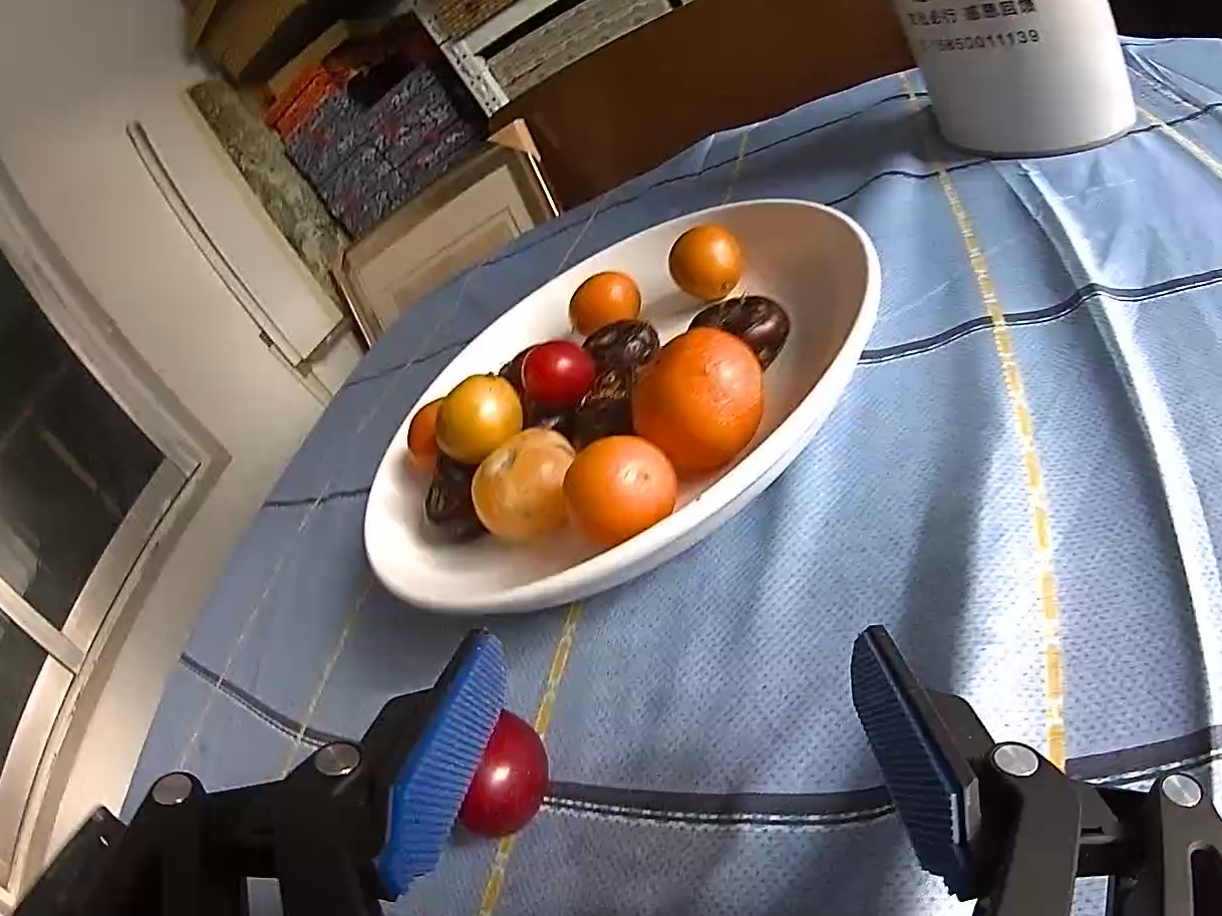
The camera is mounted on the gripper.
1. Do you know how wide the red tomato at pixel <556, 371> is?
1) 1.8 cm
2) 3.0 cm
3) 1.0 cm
2
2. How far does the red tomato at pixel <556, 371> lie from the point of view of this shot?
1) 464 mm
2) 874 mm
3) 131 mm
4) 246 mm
4
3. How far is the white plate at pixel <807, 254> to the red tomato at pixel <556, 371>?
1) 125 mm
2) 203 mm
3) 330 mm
1
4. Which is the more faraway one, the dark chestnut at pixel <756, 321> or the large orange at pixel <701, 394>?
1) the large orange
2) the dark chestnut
2
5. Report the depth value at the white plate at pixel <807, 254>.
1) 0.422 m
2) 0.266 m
2
